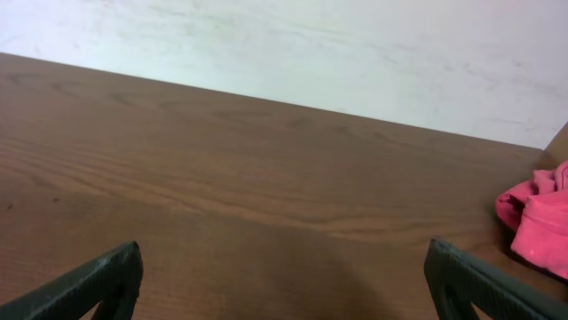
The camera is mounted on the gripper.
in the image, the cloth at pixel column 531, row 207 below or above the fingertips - above
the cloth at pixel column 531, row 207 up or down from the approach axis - down
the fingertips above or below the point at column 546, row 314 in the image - above
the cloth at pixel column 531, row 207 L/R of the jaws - right
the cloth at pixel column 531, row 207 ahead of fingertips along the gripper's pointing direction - 19.4 cm
